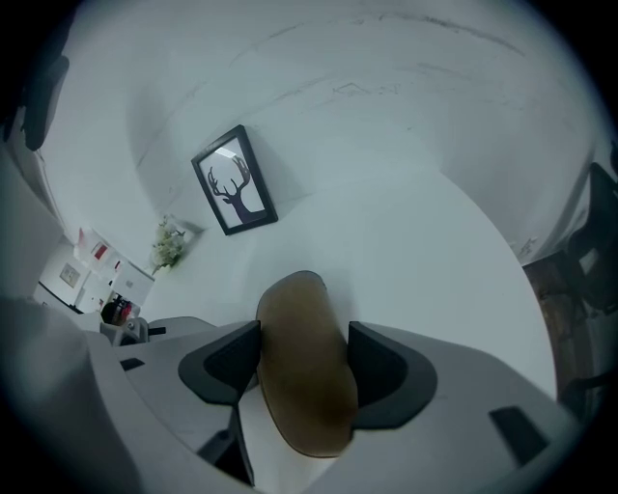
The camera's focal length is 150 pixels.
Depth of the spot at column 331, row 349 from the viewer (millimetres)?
82

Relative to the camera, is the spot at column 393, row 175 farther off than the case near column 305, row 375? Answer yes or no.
Yes

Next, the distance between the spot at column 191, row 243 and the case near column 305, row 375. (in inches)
21.1

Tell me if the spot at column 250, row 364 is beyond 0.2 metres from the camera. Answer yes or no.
No

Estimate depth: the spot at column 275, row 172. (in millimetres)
291

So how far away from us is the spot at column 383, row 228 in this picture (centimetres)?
20.0

